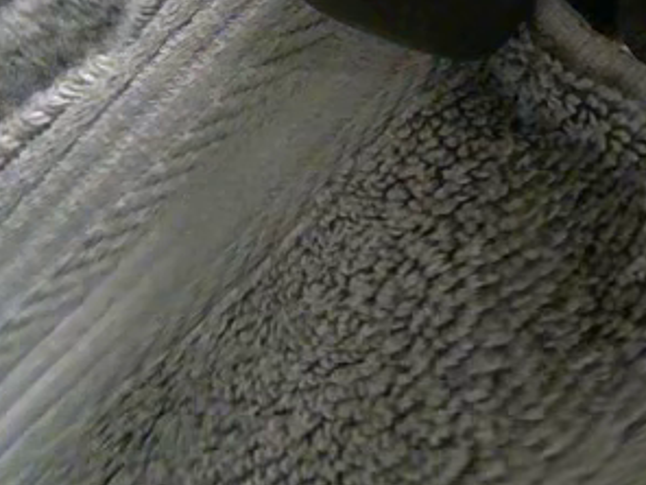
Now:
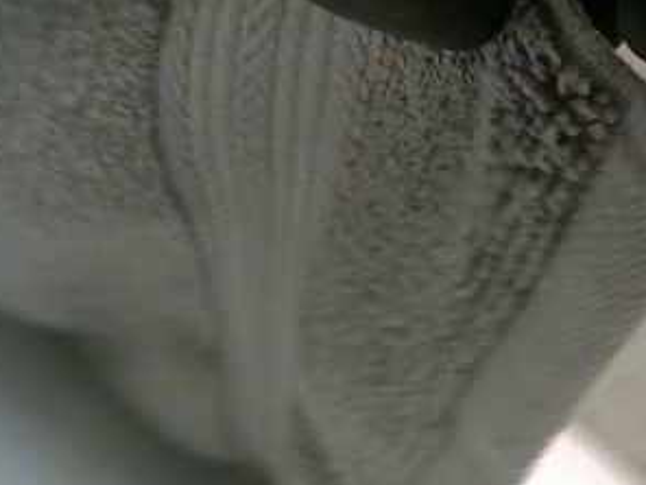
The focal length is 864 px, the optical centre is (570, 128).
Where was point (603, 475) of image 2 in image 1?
out of view
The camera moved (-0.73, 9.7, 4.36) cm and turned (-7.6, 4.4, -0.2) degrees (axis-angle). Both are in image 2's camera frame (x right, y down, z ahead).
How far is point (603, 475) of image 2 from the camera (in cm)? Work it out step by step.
Same point in image 1: out of view, so can't triangulate
Depth ≈ 65.7 cm
